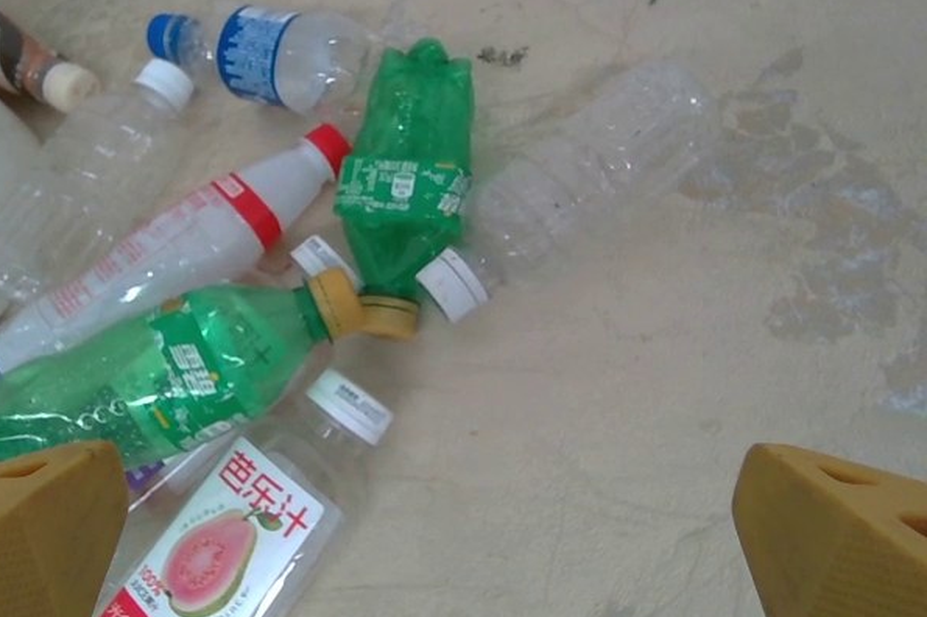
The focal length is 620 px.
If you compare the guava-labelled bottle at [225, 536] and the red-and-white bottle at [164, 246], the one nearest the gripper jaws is the guava-labelled bottle.
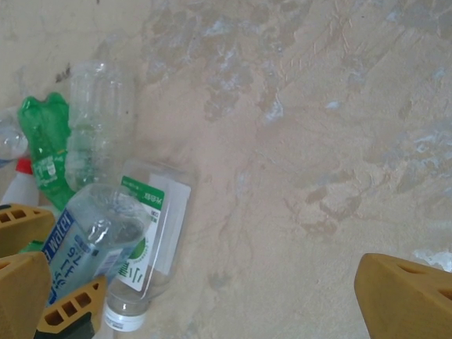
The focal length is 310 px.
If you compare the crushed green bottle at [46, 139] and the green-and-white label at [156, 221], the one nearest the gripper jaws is the green-and-white label.
